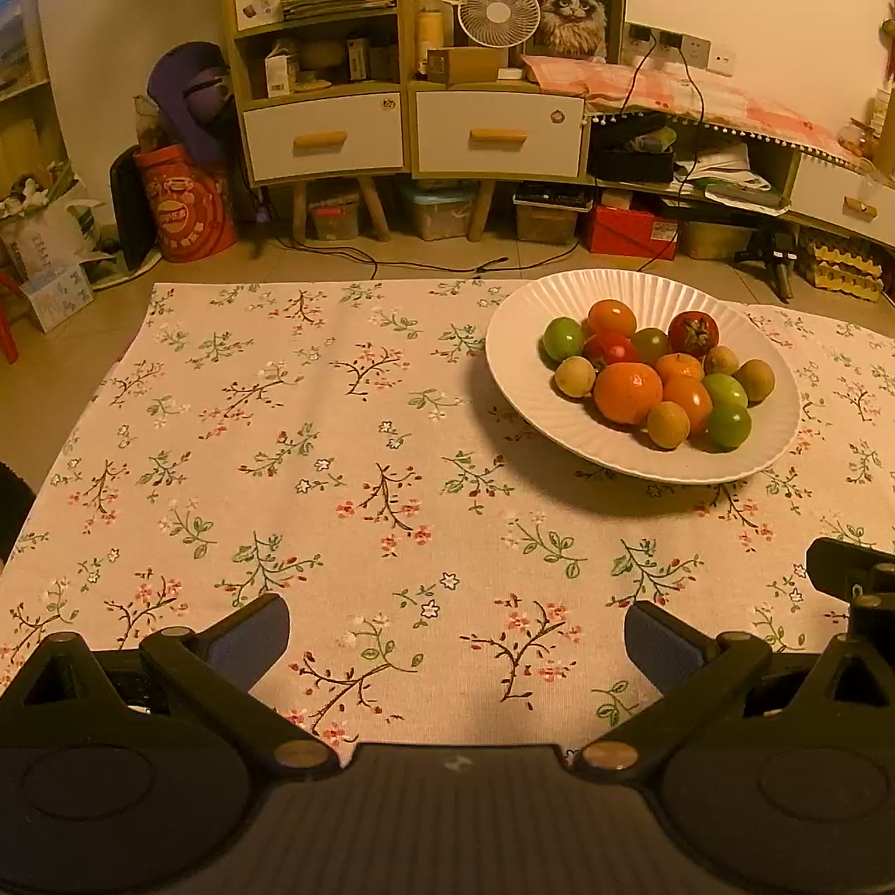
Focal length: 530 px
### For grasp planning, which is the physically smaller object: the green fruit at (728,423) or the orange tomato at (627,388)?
green fruit

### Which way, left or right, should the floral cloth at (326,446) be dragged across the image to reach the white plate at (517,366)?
right

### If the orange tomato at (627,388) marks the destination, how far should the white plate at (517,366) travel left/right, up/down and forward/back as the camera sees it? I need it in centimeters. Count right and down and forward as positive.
[6.1, 1.7, -3.0]

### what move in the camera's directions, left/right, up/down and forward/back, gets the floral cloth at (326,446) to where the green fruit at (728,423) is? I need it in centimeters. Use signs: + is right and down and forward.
[23.5, -1.1, -4.6]

